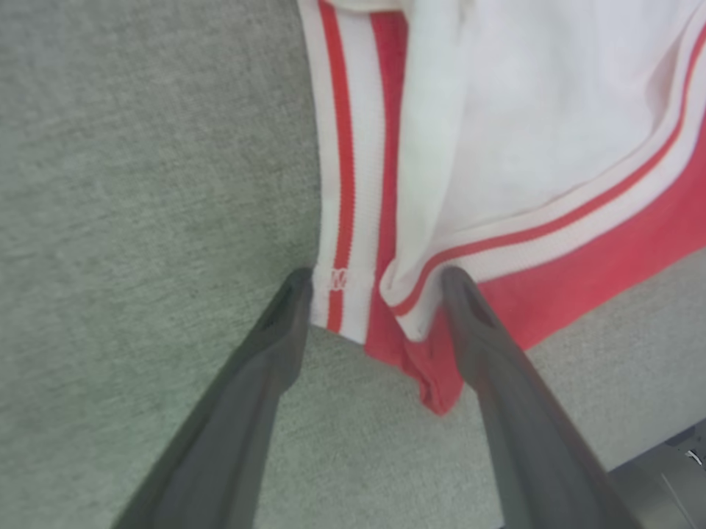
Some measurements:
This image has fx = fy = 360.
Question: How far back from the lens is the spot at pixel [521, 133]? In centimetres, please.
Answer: about 9.4 cm

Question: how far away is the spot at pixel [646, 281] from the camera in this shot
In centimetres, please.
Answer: about 12.1 cm

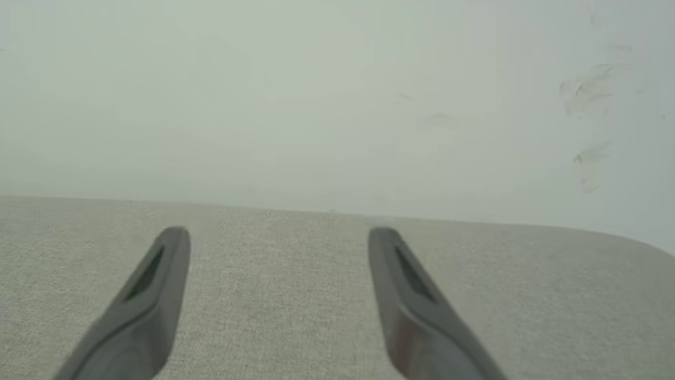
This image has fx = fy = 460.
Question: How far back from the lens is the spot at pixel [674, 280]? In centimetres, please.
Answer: about 42.2 cm

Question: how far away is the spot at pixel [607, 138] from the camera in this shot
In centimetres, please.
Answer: about 66.0 cm

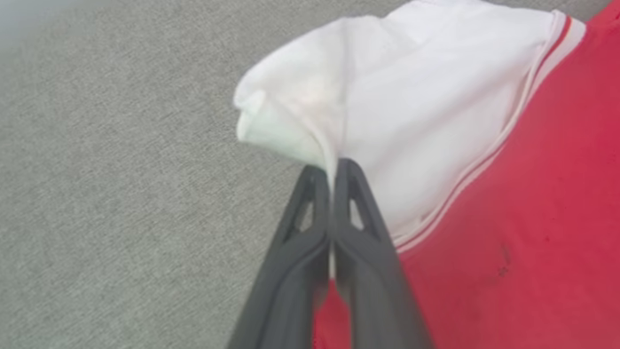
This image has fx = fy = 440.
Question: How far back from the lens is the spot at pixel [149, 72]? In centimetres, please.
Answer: about 27.0 cm

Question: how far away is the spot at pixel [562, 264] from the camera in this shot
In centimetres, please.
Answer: about 19.1 cm

